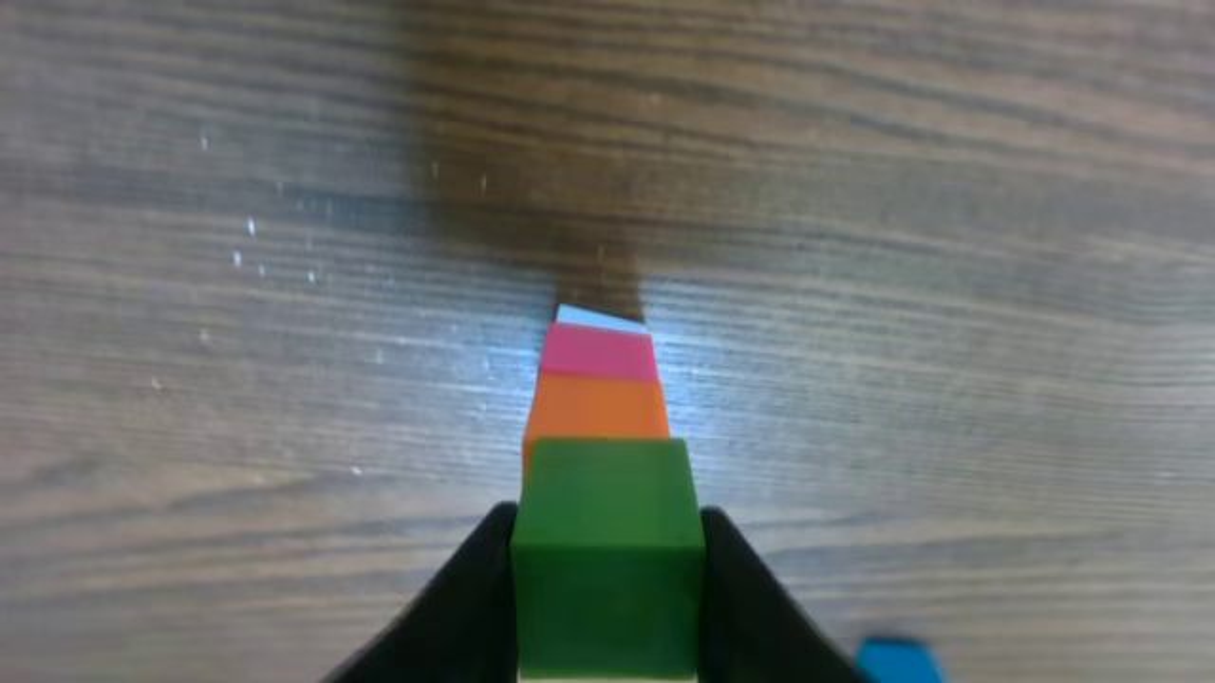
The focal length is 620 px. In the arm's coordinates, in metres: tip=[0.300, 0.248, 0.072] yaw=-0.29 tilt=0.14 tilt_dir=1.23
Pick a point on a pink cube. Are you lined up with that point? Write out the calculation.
Pink cube: pixel (598, 351)
Spot straight below the gripper: (606, 538)
Gap right in the image ≈ -0.003 m
Gap up in the image ≈ 0.009 m
Image right, in the arm's axes = (cos(yaw), sin(yaw)) = (cos(-0.29), sin(-0.29)) = (0.958, -0.286)
Image up, in the arm's axes = (-sin(yaw), cos(yaw)) = (0.286, 0.958)
Move = gap right × image right + gap up × image up = -0.003 × (0.958, -0.286) + 0.009 × (0.286, 0.958) = (0.000, 0.009) m
New position = tip + move = (0.300, 0.248) + (0.000, 0.009) = (0.300, 0.257) m
Length of the move = √(0.000² + 0.009²) = 0.009 m
Lined up (within 0.02 m)? 0.009 < 0.02, so yes
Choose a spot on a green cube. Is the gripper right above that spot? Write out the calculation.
Green cube: pixel (604, 501)
Spot straight below the gripper: (606, 538)
Gap right in the image ≈ -0.001 m
Gap up in the image ≈ 0.011 m
Image right, in the arm's axes = (cos(yaw), sin(yaw)) = (cos(-0.29), sin(-0.29)) = (0.958, -0.286)
Image up, in the arm's axes = (-sin(yaw), cos(yaw)) = (0.286, 0.958)
Move = gap right × image right + gap up × image up = -0.001 × (0.958, -0.286) + 0.011 × (0.286, 0.958) = (0.002, 0.011) m
New position = tip + move = (0.300, 0.248) + (0.002, 0.011) = (0.302, 0.259) m
Length of the move = √(0.002² + 0.011²) = 0.011 m
Lined up (within 0.02 m)? 0.011 < 0.02, so yes
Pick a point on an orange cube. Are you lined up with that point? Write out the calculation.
Orange cube: pixel (598, 406)
Spot straight below the gripper: (606, 538)
Gap right in the image ≈ -0.002 m
Gap up in the image ≈ 0.008 m
Image right, in the arm's axes = (cos(yaw), sin(yaw)) = (cos(-0.29), sin(-0.29)) = (0.958, -0.286)
Image up, in the arm's axes = (-sin(yaw), cos(yaw)) = (0.286, 0.958)
Move = gap right × image right + gap up × image up = -0.002 × (0.958, -0.286) + 0.008 × (0.286, 0.958) = (0.000, 0.008) m
New position = tip + move = (0.300, 0.248) + (0.000, 0.008) = (0.300, 0.256) m
Length of the move = √(0.000² + 0.008²) = 0.008 m
Lined up (within 0.02 m)? 0.008 < 0.02, so yes
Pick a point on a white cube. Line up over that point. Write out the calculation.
White cube: pixel (593, 315)
Spot straight below the gripper: (606, 538)
Gap right in the image ≈ -0.005 m
Gap up in the image ≈ 0.010 m
Image right, in the arm's axes = (cos(yaw), sin(yaw)) = (cos(-0.29), sin(-0.29)) = (0.958, -0.286)
Image up, in the arm's axes = (-sin(yaw), cos(yaw)) = (0.286, 0.958)
Move = gap right × image right + gap up × image up = -0.005 × (0.958, -0.286) + 0.010 × (0.286, 0.958) = (-0.002, 0.011) m
New position = tip + move = (0.300, 0.248) + (-0.002, 0.011) = (0.298, 0.259) m
Length of the move = √((-0.002)² + 0.011²) = 0.011 m
Lined up already (within 0.02 m)? 0.011 < 0.02, so yes
